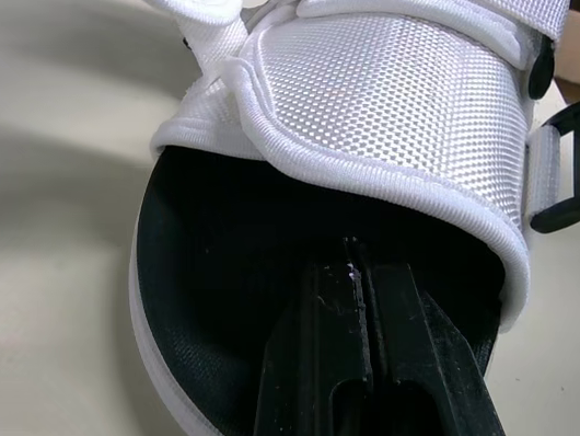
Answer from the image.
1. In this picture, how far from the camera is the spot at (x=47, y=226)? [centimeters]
12.7
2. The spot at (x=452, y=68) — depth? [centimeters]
9.8
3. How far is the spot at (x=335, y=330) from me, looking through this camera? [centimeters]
6.2
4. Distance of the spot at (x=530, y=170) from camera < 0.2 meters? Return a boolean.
True
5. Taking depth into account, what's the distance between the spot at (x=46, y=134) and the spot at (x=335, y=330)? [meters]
0.131
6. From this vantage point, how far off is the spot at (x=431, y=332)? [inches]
2.5
